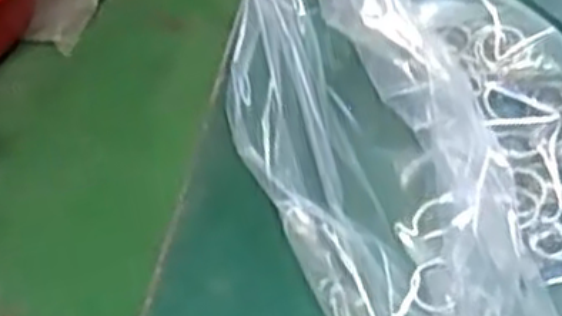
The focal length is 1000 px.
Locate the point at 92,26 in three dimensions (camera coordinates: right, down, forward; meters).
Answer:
(-0.286, -0.200, 1.491)

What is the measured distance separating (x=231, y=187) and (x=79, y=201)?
90.9 cm

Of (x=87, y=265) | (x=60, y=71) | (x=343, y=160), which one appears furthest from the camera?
(x=60, y=71)

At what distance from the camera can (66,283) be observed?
1.236m

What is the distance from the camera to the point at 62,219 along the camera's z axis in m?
1.277

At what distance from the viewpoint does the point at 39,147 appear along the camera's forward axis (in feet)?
4.363

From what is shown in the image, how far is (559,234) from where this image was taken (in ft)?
1.327

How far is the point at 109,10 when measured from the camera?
1.514 metres

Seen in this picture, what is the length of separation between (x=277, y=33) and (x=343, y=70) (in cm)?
3.5

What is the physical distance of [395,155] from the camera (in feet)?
1.352

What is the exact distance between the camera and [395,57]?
13.49 inches

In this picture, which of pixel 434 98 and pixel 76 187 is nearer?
pixel 434 98

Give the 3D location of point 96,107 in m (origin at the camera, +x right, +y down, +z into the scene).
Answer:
(-0.256, -0.070, 1.373)

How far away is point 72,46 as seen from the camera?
1.471m

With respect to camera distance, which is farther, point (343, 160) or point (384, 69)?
point (343, 160)

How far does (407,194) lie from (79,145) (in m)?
0.976

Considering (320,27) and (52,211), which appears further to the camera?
(52,211)

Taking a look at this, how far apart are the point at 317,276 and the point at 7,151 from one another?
3.385 ft

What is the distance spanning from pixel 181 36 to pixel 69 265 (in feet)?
1.305

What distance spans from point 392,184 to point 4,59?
1144 mm

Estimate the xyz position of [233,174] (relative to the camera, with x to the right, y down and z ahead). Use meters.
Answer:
(-0.020, 0.007, 0.423)

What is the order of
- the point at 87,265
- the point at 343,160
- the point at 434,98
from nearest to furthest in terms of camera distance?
the point at 434,98 < the point at 343,160 < the point at 87,265

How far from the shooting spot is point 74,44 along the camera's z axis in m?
1.463
